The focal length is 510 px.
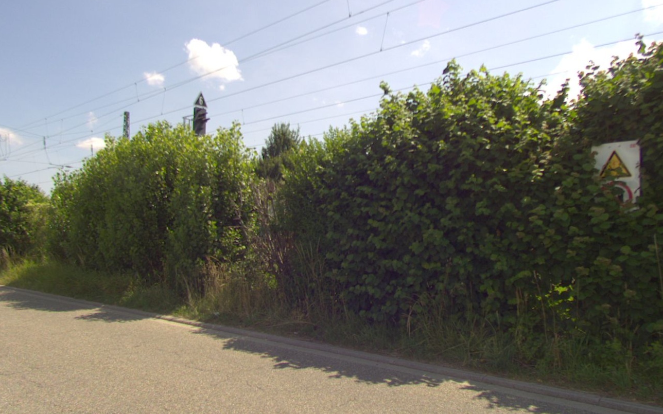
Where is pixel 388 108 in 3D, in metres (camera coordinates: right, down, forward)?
(0.82, -1.38, 7.48)

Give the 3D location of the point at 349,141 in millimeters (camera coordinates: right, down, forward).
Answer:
(259, -924, 7523)

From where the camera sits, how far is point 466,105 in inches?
252

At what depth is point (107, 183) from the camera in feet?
37.0

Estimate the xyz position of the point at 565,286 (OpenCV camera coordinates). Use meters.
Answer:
(2.68, 0.88, 5.96)

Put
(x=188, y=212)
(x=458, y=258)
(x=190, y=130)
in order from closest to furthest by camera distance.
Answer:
(x=458, y=258)
(x=188, y=212)
(x=190, y=130)

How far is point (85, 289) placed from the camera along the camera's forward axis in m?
11.0

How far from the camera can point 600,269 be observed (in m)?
5.54

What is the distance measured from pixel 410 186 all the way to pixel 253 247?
4.14 meters

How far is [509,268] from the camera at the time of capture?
583 centimetres

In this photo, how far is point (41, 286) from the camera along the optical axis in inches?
490

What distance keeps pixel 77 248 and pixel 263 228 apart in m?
5.94

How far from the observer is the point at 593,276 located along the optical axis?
561 centimetres

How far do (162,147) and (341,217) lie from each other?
5357 mm

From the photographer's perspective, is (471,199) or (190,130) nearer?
(471,199)

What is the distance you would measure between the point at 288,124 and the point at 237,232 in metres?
32.8

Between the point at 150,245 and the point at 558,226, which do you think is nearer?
the point at 558,226

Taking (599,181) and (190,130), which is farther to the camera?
(190,130)

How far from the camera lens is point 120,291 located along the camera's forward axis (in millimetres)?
10544

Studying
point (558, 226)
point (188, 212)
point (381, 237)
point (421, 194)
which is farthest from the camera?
point (188, 212)

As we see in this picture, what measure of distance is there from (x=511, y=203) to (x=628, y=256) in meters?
1.34

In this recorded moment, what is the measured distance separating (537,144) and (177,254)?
6.42 m

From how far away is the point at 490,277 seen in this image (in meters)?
6.04
